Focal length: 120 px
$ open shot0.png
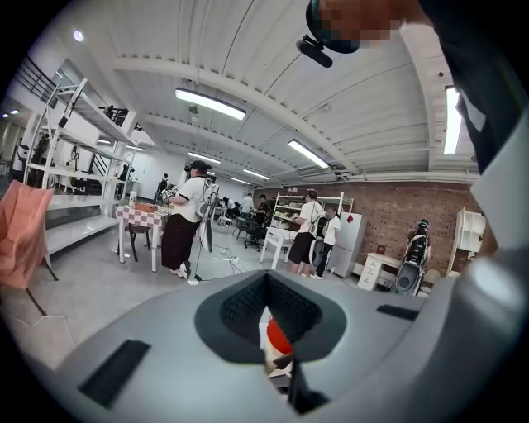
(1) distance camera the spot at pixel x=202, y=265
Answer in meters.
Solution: 1.69 m from the camera.
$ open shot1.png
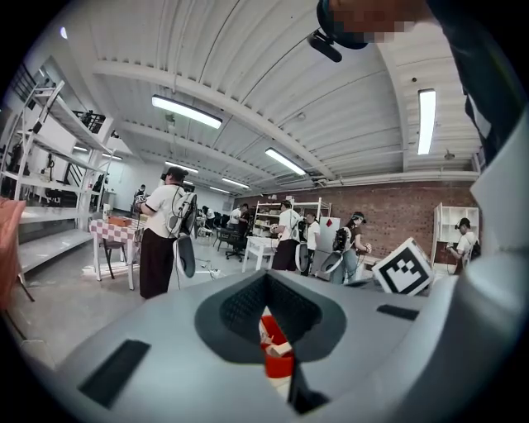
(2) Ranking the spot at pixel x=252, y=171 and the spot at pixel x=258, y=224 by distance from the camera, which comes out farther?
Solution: The spot at pixel x=258, y=224, it's more distant.
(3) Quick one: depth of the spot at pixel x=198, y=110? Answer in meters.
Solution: The spot at pixel x=198, y=110 sits about 1.32 m away.
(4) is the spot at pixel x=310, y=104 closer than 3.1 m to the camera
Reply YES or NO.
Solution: YES
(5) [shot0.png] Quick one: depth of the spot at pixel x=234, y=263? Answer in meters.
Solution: 2.07 m.
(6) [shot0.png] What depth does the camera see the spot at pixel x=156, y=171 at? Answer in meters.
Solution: Close to 3.61 m.
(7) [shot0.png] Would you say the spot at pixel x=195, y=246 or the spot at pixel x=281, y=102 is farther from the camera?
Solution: The spot at pixel x=195, y=246 is farther.
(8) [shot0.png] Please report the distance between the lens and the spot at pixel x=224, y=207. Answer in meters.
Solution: 4.68 m from the camera.
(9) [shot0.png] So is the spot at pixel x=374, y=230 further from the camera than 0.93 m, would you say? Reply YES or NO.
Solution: YES
